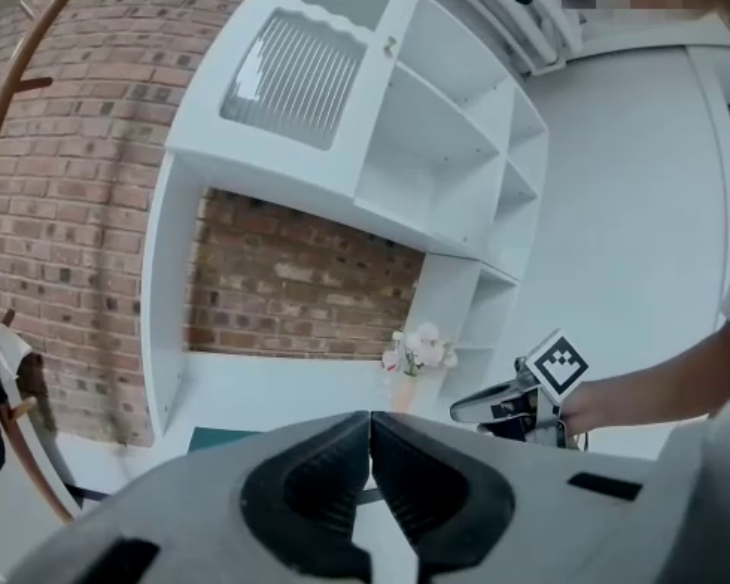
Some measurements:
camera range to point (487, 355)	77.0 centimetres
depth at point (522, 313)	95.6 centimetres
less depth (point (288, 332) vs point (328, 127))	point (328, 127)
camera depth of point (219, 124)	24.5 centimetres
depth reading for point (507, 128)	53.3 centimetres
